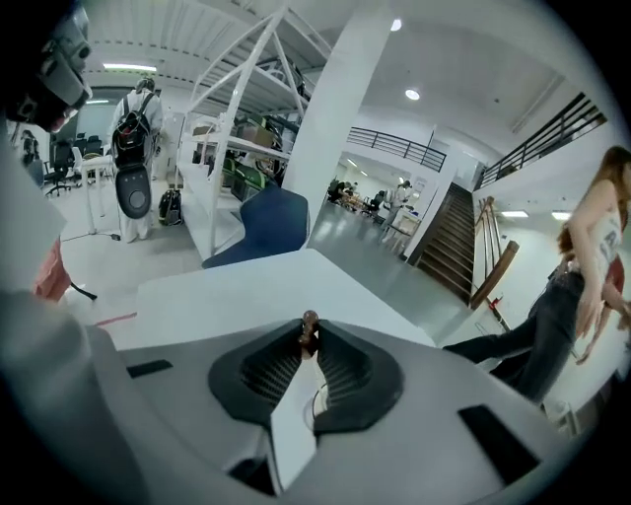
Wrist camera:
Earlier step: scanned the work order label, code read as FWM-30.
Prompt: Which would the camera see as farther away: the surface at <441, 210> or the point near <309, 330>? Answer in JSON.
Response: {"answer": "surface at <441, 210>"}

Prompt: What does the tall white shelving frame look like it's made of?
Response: Painted metal

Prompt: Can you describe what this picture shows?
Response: A wide-angle gripper camera view of a bright indoor workspace, with black ribbed jaws in front of a white table and people in the room behind.

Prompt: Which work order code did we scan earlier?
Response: The scanned work order code was FWM-30.

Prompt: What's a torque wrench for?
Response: It tightens a bolt or nut to a set torque so it isn't left too loose or overtightened.

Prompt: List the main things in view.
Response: Gripper jaws, a white table, a dark blue chair, white shelving, a staircase, railings, backpacks and several people.

